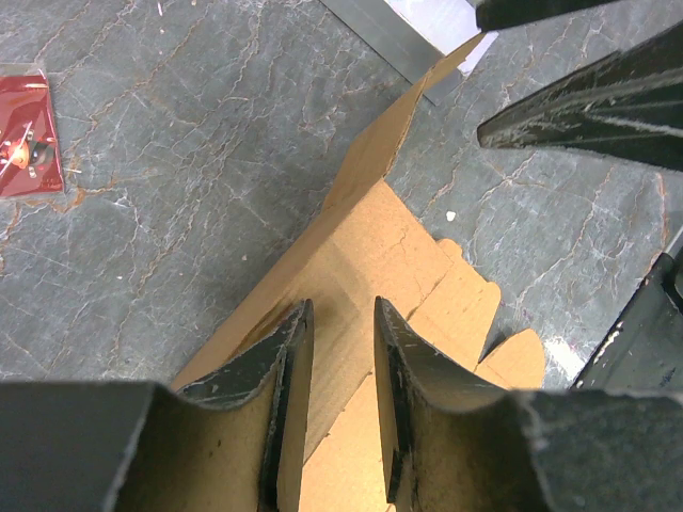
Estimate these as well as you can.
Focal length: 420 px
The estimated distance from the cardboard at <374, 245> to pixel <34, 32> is twenty-one centimetres.
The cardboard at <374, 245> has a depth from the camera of sixteen centimetres.
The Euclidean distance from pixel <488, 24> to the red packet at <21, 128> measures twenty-two centimetres.
